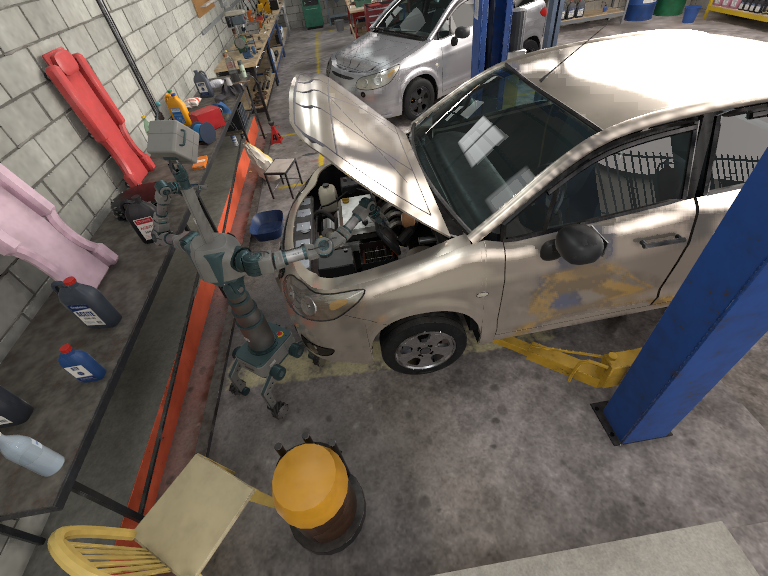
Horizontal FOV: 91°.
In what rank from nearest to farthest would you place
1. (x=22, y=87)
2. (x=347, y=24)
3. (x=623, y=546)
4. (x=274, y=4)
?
(x=623, y=546) < (x=22, y=87) < (x=274, y=4) < (x=347, y=24)

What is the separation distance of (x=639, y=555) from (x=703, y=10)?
38.214ft

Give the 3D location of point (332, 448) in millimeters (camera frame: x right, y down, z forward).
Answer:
(-243, 757, 1770)

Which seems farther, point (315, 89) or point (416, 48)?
point (416, 48)

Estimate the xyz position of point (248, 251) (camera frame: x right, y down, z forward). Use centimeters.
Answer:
(-66.1, -17.8, 183.0)

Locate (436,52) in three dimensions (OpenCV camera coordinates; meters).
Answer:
(0.728, -3.266, 5.201)

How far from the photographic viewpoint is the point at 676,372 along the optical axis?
1.60 metres

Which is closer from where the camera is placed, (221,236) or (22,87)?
(221,236)

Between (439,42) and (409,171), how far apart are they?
425.3 centimetres

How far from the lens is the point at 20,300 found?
2009mm

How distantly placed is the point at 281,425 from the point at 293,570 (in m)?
0.79

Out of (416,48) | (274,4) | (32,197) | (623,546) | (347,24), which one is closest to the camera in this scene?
(623,546)

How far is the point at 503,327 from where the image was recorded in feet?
7.17

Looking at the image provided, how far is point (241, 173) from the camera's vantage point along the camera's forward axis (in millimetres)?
4843

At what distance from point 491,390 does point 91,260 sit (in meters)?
2.56

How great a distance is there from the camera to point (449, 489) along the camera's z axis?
2.04 m

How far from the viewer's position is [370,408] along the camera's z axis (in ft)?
7.97

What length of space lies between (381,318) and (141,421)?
1.64 meters

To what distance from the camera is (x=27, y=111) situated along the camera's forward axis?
2261 millimetres

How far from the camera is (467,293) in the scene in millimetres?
1945

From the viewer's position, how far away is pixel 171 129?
149.5cm

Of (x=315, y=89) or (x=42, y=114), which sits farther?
(x=42, y=114)

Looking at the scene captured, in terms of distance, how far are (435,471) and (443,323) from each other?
32.80 inches
